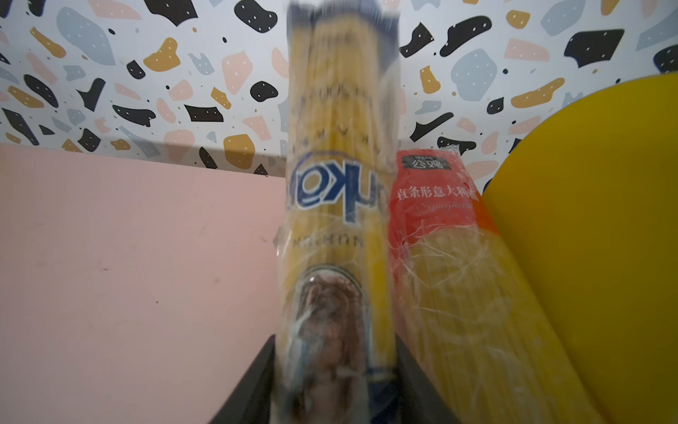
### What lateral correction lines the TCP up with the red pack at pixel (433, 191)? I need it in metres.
The left-right offset of the red pack at pixel (433, 191) with respect to the end effector is 0.078m to the right.

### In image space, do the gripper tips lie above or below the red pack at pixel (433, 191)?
In the photo, the gripper tips are below the red pack at pixel (433, 191).

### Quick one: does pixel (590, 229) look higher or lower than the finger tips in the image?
Pixel (590, 229) is higher in the image.

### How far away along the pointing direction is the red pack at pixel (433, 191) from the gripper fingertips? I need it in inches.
In the gripper's forward direction, the gap from the tips to the red pack at pixel (433, 191) measures 4.2in.

